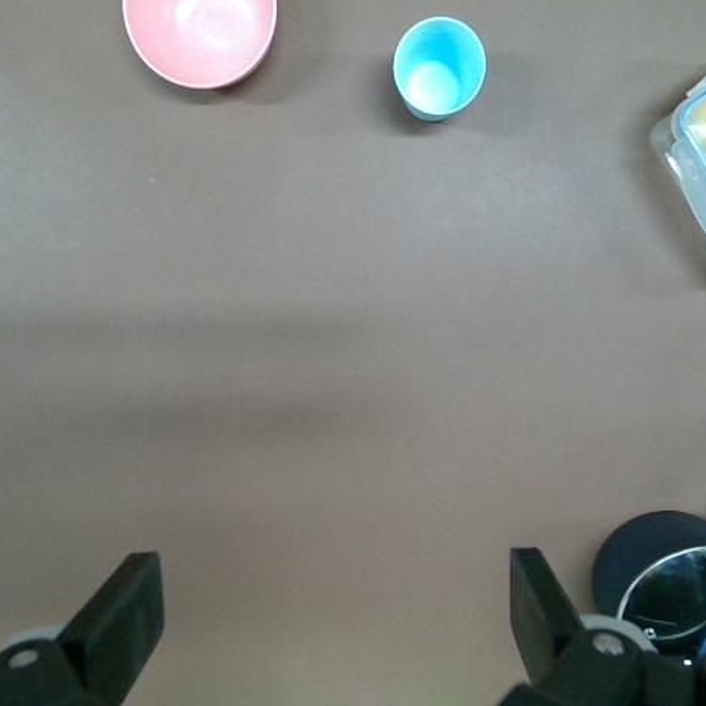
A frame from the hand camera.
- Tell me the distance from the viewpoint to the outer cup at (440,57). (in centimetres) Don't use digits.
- Fifty-four centimetres
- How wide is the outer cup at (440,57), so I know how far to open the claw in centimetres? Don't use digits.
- Eight centimetres
